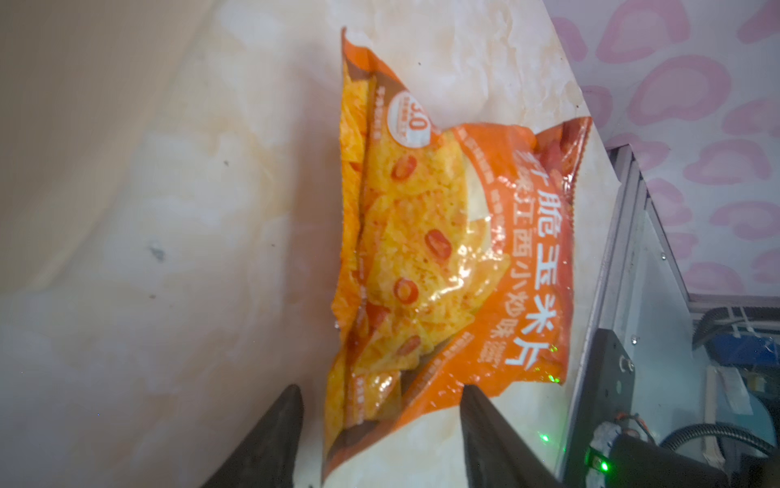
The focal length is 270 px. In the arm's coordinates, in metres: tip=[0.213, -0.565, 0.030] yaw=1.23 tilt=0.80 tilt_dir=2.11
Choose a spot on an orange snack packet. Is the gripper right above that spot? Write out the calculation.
Orange snack packet: at (443, 237)
Going straight down, the gripper lands at: (352, 385)
Gap right in the picture: about 0.003 m
Gap up in the picture: about 0.050 m
Picture right, in the arm's axes = (cos(yaw), sin(yaw)) = (cos(1.23), sin(1.23)) = (0.334, 0.942)
Picture up, in the arm's axes = (-sin(yaw), cos(yaw)) = (-0.942, 0.334)
Move = gap right * picture right + gap up * picture up = 0.003 * (0.334, 0.942) + 0.050 * (-0.942, 0.334) = (-0.046, 0.020) m
Target = tip + move = (0.213, -0.565) + (-0.046, 0.020) = (0.167, -0.545) m
Length of the move = sqrt((-0.046)^2 + 0.020^2) = 0.050 m
Lined up (within 0.02 m)? 0.050 >= 0.02, so no
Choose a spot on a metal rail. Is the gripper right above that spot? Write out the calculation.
Metal rail: at (624, 237)
Going straight down, the gripper lands at: (352, 385)
Gap right in the picture: about 0.331 m
Gap up in the picture: about 0.078 m
Picture right, in the arm's axes = (cos(yaw), sin(yaw)) = (cos(1.23), sin(1.23)) = (0.334, 0.942)
Picture up, in the arm's axes = (-sin(yaw), cos(yaw)) = (-0.942, 0.334)
Move = gap right * picture right + gap up * picture up = 0.331 * (0.334, 0.942) + 0.078 * (-0.942, 0.334) = (0.037, 0.338) m
Target = tip + move = (0.213, -0.565) + (0.037, 0.338) = (0.250, -0.227) m
Length of the move = sqrt(0.037^2 + 0.338^2) = 0.340 m
Lined up (within 0.02 m)? 0.340 >= 0.02, so no
